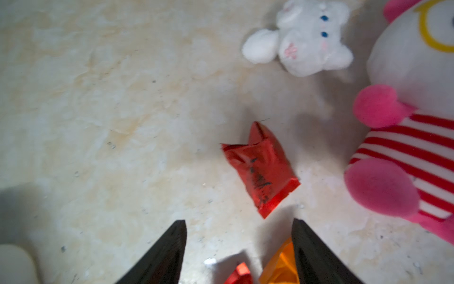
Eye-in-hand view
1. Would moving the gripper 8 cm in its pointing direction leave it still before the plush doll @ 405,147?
No
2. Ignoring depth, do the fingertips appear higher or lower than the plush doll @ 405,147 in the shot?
Lower
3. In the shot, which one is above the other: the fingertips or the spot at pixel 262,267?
The fingertips
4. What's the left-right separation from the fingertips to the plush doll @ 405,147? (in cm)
right by 13.6
